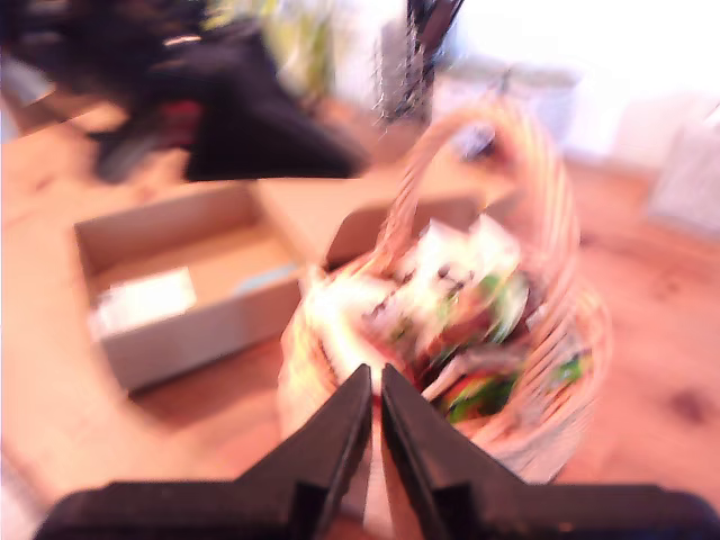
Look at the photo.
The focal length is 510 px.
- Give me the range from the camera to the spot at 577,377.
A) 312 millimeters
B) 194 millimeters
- A)
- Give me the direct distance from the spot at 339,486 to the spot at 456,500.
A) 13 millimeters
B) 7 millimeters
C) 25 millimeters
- C)
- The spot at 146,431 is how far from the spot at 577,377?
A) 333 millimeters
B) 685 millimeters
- A)
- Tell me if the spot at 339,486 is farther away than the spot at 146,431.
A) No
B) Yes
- A)
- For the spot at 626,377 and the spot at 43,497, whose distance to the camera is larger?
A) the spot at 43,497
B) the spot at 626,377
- B)
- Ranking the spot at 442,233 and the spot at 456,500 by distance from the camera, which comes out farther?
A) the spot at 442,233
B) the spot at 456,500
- A)
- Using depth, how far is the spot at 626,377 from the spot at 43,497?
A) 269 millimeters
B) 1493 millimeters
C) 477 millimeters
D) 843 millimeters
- C)
